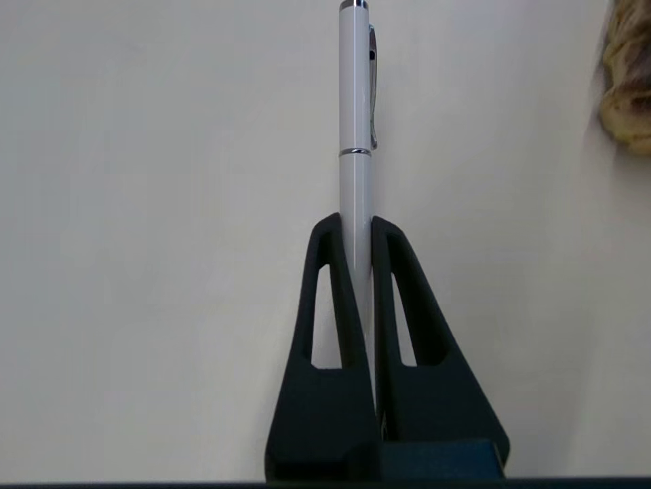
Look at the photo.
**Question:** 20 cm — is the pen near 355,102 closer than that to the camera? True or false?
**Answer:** true

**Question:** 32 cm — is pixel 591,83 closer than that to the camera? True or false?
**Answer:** true

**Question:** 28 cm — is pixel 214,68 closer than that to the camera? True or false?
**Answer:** true

